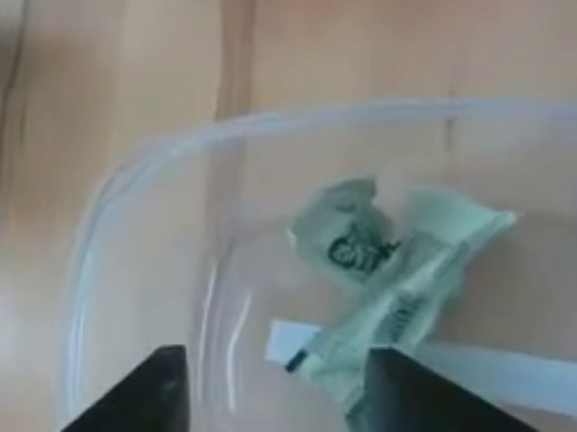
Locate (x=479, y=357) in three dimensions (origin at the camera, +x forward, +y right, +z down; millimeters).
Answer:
(188, 47, 35)

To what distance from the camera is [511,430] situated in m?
0.08

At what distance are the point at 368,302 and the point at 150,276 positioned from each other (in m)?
0.08

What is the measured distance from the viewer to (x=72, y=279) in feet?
0.82

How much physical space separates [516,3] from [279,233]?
0.293ft

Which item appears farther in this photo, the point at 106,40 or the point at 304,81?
the point at 106,40

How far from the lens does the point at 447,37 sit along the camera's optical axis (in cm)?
21.4

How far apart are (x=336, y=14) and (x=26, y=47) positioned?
0.13 metres

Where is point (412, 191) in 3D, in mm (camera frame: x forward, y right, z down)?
(201, 32, -6)

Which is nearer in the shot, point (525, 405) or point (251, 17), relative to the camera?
point (525, 405)

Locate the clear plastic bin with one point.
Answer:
(157, 224)

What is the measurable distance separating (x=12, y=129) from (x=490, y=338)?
0.19 m

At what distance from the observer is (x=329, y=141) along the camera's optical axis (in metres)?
0.22

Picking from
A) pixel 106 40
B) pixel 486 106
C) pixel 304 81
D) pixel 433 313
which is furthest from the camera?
pixel 106 40

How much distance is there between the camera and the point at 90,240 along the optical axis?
0.826 ft

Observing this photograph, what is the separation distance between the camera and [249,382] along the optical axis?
21.2 cm

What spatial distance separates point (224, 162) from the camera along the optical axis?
0.775ft

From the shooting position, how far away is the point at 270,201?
225mm
